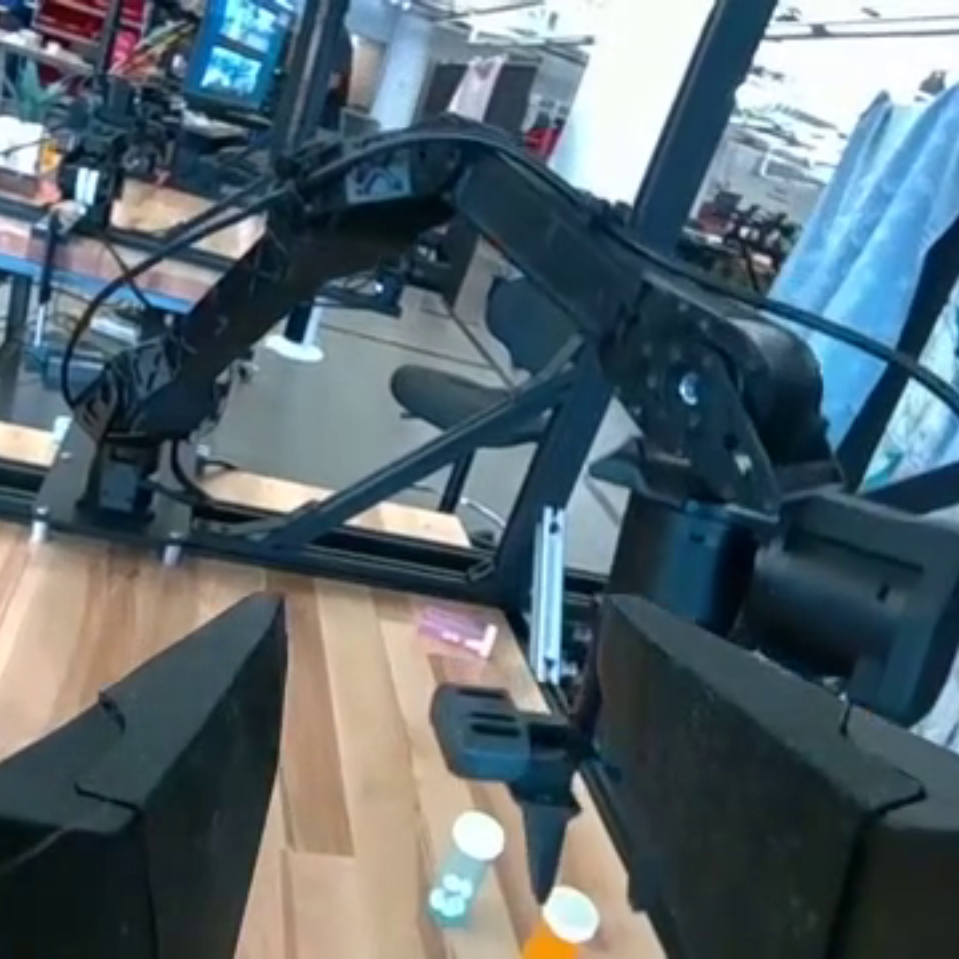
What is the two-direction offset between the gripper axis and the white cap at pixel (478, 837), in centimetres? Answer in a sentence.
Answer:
To center the white cap at pixel (478, 837) on the tool axis, the gripper moves 4.0 centimetres to the right and 27.4 centimetres down.
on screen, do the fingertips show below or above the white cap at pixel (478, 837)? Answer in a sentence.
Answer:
The fingertips appear above the white cap at pixel (478, 837) in the image.
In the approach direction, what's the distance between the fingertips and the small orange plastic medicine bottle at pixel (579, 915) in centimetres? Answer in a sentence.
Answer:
The approach-axis offset between the TCP and the small orange plastic medicine bottle at pixel (579, 915) is 26.1 centimetres.
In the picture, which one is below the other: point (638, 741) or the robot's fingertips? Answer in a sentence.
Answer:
Point (638, 741) appears below the robot's fingertips in the picture.
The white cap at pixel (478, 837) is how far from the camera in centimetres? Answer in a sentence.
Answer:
In this image, the depth of the white cap at pixel (478, 837) is roughly 45.4 centimetres.
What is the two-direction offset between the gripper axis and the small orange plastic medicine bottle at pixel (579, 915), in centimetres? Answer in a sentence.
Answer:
The sideways and vertical offset from the gripper's axis to the small orange plastic medicine bottle at pixel (579, 915) is 9.6 centimetres to the right and 32.1 centimetres down.
